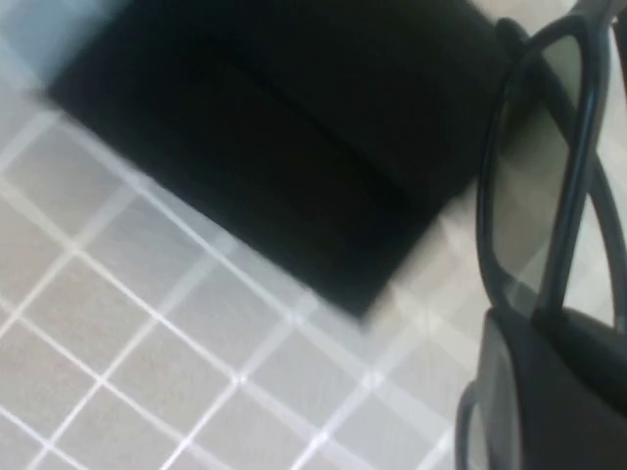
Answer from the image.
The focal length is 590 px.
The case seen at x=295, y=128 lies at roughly 251 mm from the camera.
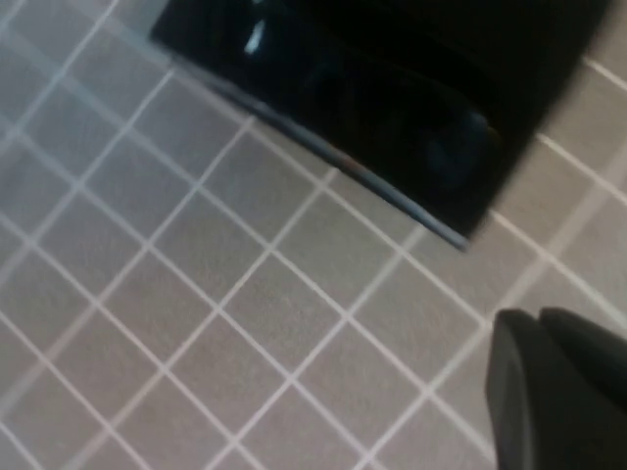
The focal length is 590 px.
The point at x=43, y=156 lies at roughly 305 mm from the camera.
